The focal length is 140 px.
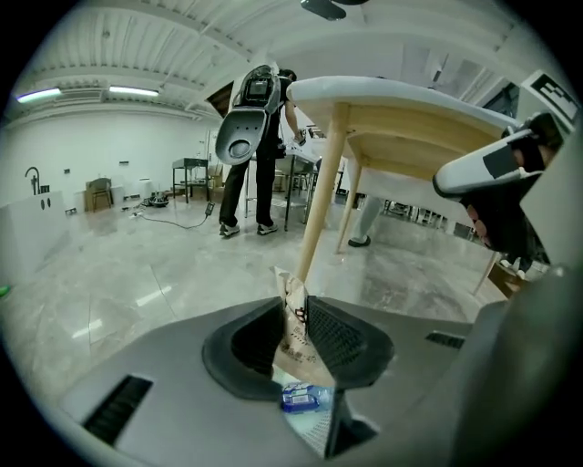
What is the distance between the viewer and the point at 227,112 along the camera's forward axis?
2.858 m

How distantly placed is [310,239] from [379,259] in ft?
3.030

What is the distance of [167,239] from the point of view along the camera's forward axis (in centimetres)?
88.7

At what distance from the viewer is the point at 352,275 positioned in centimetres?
79.4

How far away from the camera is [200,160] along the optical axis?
7.131 ft

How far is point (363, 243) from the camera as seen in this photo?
1211mm

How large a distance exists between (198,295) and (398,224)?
1.727 meters

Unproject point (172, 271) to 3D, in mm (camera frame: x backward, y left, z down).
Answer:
(-586, 662, 228)

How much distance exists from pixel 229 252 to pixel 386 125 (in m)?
0.995

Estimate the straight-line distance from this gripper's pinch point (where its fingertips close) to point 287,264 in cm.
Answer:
73.9

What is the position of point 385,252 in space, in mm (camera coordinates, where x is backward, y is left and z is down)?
(-1159, -868, 216)

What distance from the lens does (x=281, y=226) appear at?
152.1cm

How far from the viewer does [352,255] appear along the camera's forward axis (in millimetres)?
1038

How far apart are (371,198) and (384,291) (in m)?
0.711

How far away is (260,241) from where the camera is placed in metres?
1.098

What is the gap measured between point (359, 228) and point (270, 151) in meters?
0.995

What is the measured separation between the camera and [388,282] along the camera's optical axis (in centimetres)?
73.4

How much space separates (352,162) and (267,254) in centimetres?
83.5

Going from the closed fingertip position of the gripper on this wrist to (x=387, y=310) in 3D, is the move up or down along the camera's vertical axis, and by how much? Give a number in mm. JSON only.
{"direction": "down", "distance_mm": 337}

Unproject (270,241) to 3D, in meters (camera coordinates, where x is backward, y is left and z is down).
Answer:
(-1.117, 0.200, 0.096)

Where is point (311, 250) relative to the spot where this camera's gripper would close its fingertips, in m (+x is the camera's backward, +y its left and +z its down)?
(-0.294, -0.044, 0.009)

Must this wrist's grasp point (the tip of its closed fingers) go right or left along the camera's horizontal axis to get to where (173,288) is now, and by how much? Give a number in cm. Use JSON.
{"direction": "left", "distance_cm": 56.8}

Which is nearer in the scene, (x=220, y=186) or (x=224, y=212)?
(x=224, y=212)

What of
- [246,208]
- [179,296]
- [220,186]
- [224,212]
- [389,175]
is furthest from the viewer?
[220,186]

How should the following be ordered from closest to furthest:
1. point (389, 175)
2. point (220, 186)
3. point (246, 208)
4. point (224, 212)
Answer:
point (389, 175) → point (224, 212) → point (246, 208) → point (220, 186)

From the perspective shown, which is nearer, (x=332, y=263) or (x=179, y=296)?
(x=179, y=296)

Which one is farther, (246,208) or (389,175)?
(246,208)
